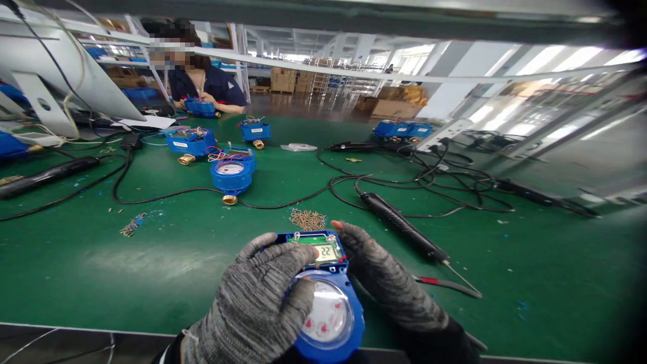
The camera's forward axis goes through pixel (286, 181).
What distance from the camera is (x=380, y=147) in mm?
709

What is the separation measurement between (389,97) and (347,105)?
3695 mm

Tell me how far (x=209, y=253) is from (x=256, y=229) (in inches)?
3.89

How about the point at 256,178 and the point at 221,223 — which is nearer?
the point at 221,223

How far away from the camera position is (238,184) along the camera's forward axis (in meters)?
0.373

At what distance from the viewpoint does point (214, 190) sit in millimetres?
423

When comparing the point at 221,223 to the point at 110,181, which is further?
the point at 110,181

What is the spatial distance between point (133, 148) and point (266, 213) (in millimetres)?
636

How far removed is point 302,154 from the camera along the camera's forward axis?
2.080 ft

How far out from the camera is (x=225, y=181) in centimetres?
34.8

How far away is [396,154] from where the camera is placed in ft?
2.258

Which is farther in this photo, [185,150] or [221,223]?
[185,150]

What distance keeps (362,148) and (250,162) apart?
547 millimetres

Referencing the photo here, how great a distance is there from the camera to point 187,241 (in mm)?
308

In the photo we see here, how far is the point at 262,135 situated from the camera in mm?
609

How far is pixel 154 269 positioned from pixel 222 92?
4.135 feet

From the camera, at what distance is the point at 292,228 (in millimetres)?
338

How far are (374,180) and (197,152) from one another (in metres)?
0.586

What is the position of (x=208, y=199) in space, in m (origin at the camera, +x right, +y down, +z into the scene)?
(-0.197, 0.061, 0.398)

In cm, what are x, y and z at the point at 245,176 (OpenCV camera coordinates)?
(-9.3, -1.6, 36.1)

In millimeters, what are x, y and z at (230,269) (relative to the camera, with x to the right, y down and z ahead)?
(-57, 121, 162)
